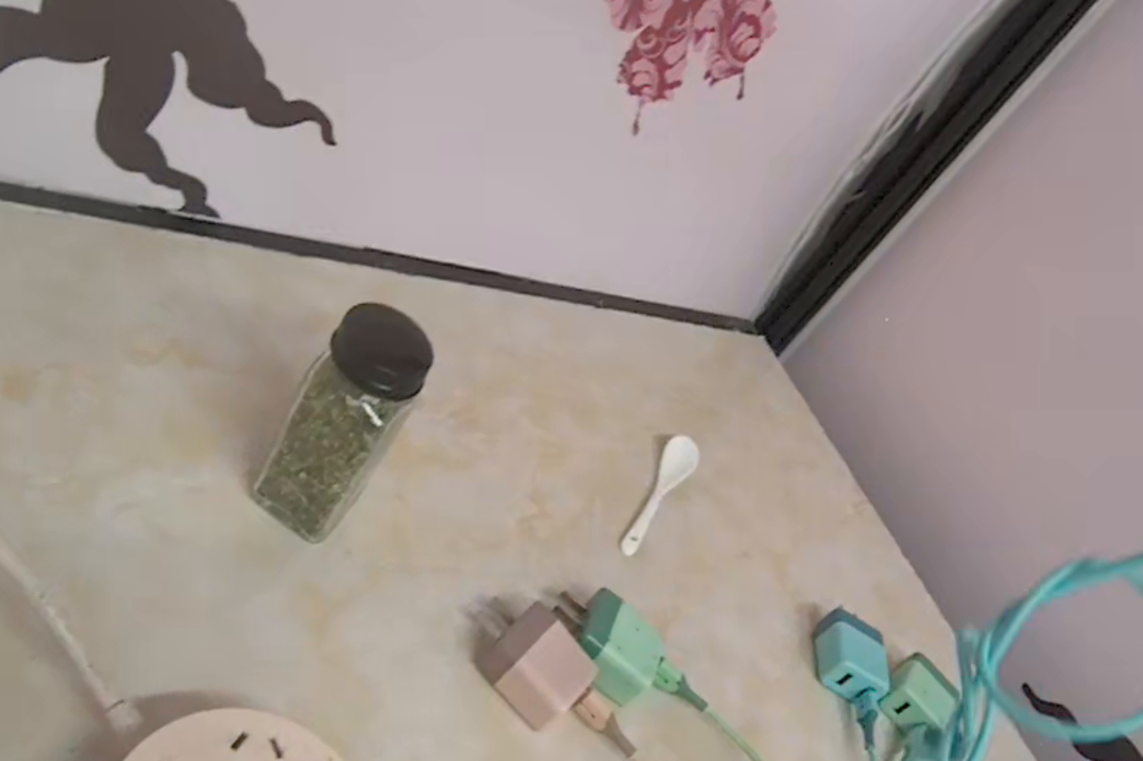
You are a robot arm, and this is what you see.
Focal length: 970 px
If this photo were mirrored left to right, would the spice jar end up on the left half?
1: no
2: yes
1: no
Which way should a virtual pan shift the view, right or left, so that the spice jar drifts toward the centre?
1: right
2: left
2: left
